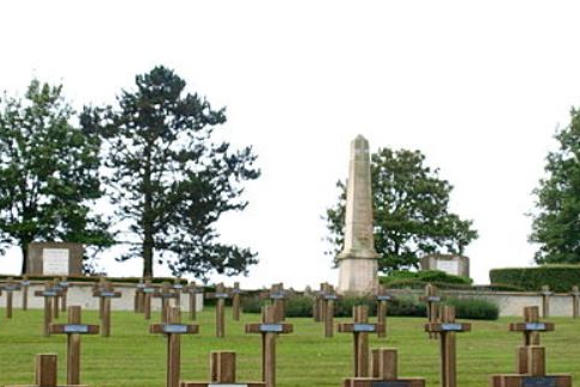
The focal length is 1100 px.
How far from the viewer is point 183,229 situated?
53.4 m

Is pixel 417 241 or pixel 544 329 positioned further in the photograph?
pixel 417 241

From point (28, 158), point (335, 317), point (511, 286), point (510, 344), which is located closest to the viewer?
point (510, 344)

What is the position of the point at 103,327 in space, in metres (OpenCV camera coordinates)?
(-3.67, 2.64, 21.74)

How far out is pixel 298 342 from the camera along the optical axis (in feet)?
66.2

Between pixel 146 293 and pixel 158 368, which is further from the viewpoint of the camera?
pixel 146 293

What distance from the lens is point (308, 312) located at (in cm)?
2959

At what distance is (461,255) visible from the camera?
53.0 meters

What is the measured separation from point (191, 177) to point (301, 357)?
37004mm

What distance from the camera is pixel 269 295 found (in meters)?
26.9

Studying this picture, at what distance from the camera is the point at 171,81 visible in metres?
56.1

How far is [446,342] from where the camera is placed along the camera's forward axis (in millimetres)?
13037

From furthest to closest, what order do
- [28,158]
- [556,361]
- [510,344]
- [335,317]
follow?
1. [28,158]
2. [335,317]
3. [510,344]
4. [556,361]

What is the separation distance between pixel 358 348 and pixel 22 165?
40197 millimetres

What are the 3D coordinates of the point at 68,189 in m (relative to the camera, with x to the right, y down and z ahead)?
(-10.01, -0.16, 50.68)

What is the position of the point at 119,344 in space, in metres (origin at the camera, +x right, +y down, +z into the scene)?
(-2.99, 2.65, 19.40)

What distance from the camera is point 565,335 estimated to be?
2332 centimetres

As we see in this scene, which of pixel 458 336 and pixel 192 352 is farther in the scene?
pixel 458 336

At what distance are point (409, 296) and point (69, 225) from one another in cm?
2305

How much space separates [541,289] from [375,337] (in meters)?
20.3

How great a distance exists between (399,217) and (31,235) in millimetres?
17750

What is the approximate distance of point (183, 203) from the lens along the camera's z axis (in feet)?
174

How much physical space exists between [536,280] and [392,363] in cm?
3513
